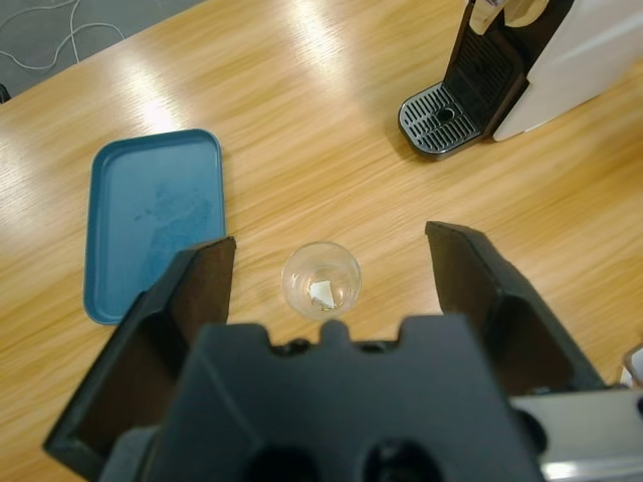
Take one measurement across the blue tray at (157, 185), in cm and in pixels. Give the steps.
Physical size ≈ 17.7 cm
Opposite edges: (88, 223), (224, 230)
Size in pixels = √((224 − 88)² + (230 − 223)²) = 136 px
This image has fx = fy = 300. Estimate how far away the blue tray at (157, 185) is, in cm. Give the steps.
Distance from the camera = focal length × physical size ÷ size in pixels = 300 × 17.7 ÷ 136 = 39.0 cm
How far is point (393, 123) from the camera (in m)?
0.384
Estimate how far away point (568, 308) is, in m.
0.320
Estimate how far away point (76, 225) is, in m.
0.384
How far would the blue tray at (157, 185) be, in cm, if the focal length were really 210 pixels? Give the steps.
Distance from the camera = focal length × physical size ÷ size in pixels = 210 × 17.7 ÷ 136 = 27.3 cm
